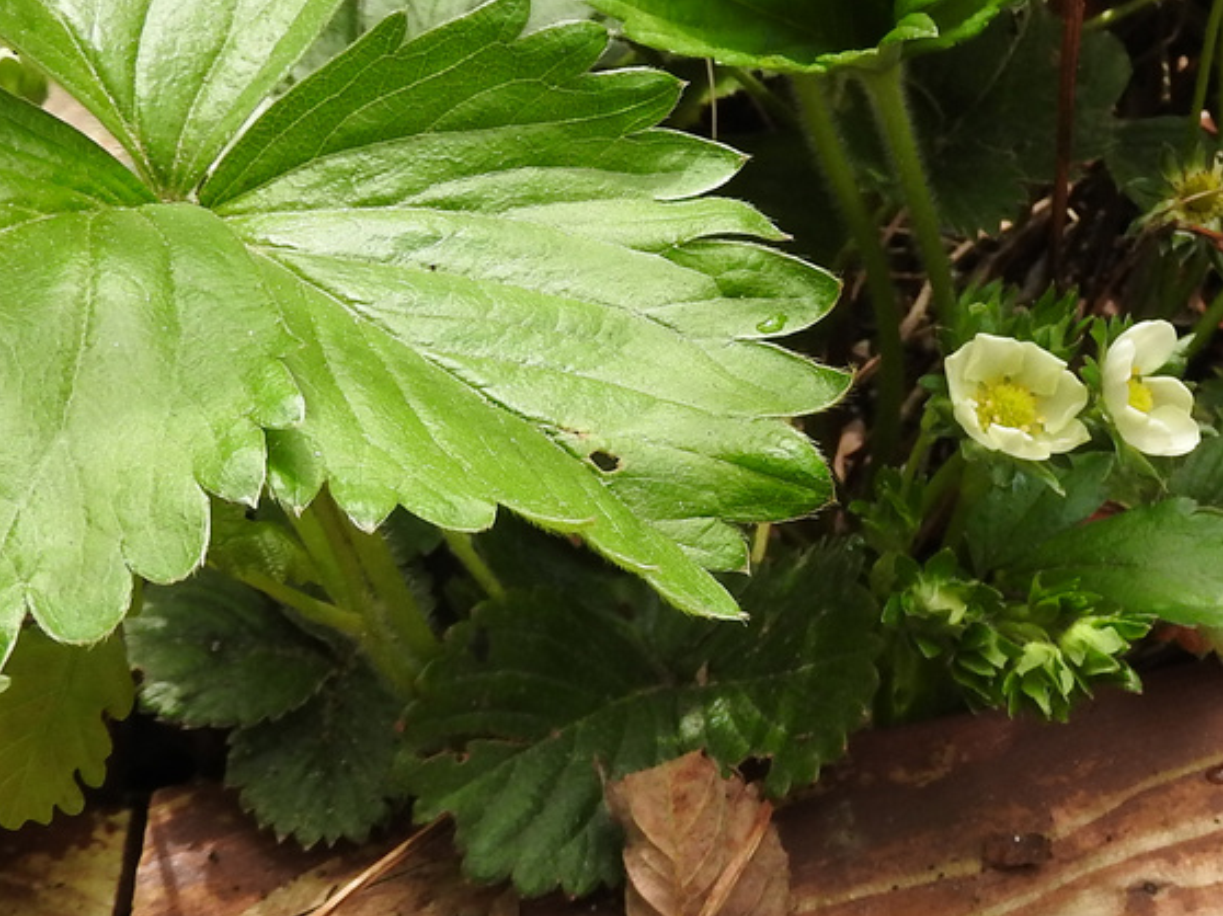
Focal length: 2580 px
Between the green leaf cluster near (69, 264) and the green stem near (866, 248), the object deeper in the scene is the green stem.
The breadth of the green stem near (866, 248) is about 0.004 m.
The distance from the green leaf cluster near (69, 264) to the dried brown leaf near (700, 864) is 0.116 m.
